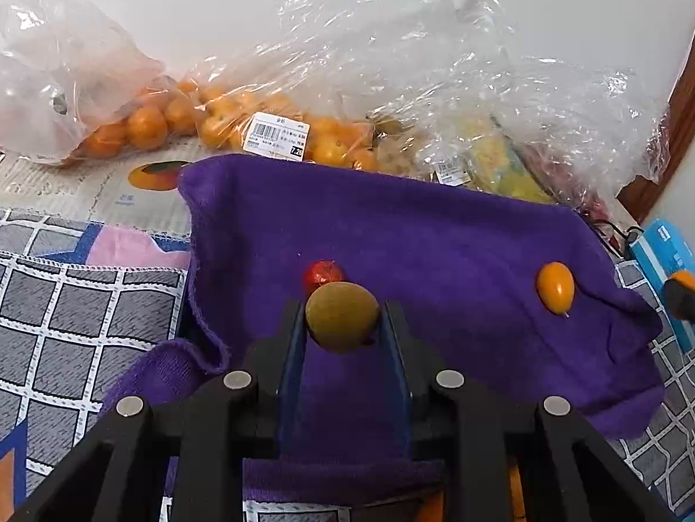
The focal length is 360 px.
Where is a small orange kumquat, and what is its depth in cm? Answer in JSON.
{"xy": [556, 286], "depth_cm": 24.0}
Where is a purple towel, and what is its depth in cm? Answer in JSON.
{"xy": [434, 235], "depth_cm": 28.0}
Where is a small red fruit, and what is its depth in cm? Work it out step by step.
Position in the image: (322, 272)
Edges: (302, 283), (339, 267)
Apparent size = sqrt((339 - 302)**2 + (283 - 267)**2) = 40 px
True size ~ 2.3 cm
Depth = focal length * true size / apparent size = 360 * 2.3 / 40 = 20.7 cm
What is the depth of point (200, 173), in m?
0.224
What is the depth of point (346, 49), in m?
0.292
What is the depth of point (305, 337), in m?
0.109
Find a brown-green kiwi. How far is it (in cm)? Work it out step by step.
Position in the image: (342, 316)
Edges: (306, 304), (374, 330)
Apparent size = sqrt((374 - 306)**2 + (330 - 304)**2) = 73 px
True size ~ 2.3 cm
Depth = focal length * true size / apparent size = 360 * 2.3 / 73 = 11.3 cm
